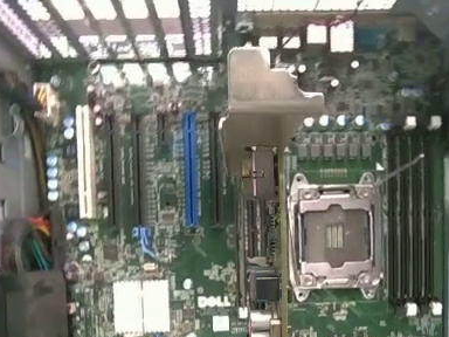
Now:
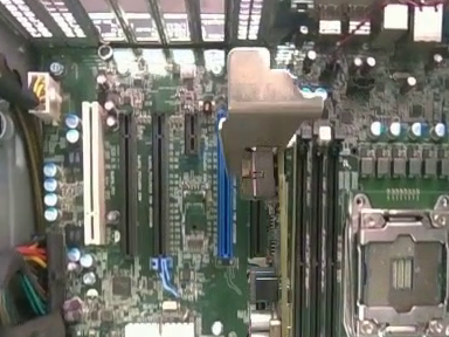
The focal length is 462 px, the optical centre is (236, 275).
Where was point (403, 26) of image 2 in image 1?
[323, 40]
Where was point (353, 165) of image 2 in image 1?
[293, 150]
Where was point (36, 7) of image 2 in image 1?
[40, 34]
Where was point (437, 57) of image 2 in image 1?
[355, 64]
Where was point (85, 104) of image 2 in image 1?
[78, 108]
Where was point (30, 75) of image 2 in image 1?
[35, 86]
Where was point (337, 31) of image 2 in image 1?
[273, 45]
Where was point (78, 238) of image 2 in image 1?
[75, 213]
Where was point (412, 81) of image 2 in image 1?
[335, 83]
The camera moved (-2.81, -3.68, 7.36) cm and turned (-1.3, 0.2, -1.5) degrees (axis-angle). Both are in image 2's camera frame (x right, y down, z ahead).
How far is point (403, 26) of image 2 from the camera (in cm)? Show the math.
Match in image 1: (323, 40)
Lens distortion: small
With the camera's turn undone = (323, 40) rotated by (1.3, -0.2, 1.5) degrees = (329, 29)
Shift in x = 329 - 403 = -74 px
Pixels from centre = 329 - 236 = 93 px
Depth = (focal length * move right - pixels from centre * move ahead) / shift = (462 * (-2.81) - 93 * 7.36) / (-74) = (-1298.22 - 684.48) / (-74) = -1982.7 / (-74) = 26.8 cm
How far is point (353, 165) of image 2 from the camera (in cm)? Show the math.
Match in image 1: (293, 150)
Lens distortion: small
With the camera's turn undone = (293, 150) rotated by (1.3, -0.2, 1.5) degrees = (295, 140)
Shift in x = 295 - 353 = -58 px
Pixels from centre = 295 - 236 = 59 px
Depth = (focal length * move right - pixels from centre * move ahead) / shift = (462 * (-2.81) - 59 * 7.36) / (-58) = (-1298.22 - 434.24) / (-58) = -1732.46 / (-58) = 29.9 cm
